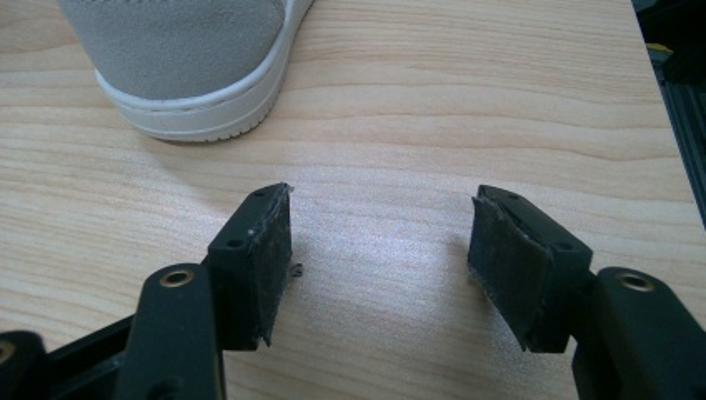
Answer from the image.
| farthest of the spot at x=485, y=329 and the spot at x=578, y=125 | The spot at x=578, y=125. |
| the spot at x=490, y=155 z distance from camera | 12.7 centimeters. |
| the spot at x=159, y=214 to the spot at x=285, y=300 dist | 5.0 centimeters. |
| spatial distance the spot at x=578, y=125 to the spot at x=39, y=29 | 22.9 centimeters. |
